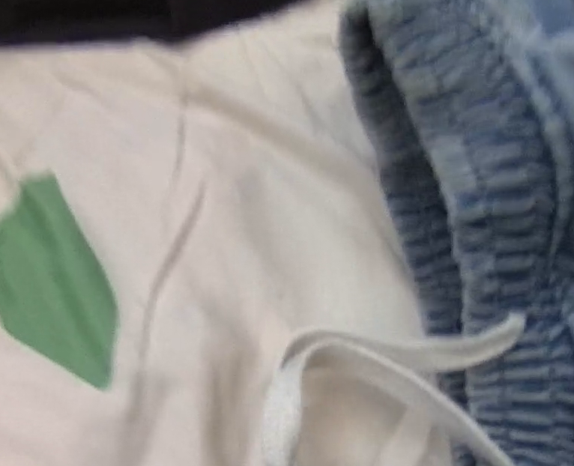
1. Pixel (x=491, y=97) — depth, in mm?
Looks like 154 mm.
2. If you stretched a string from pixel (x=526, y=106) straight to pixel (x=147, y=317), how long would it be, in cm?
Somewhere around 13.2 cm.
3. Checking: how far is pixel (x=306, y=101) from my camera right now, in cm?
The camera is 21.9 cm from pixel (x=306, y=101).
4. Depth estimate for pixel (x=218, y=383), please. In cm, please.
Close to 16.6 cm.
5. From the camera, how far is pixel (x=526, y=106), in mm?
I'd say 151 mm.
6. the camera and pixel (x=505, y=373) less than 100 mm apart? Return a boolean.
False
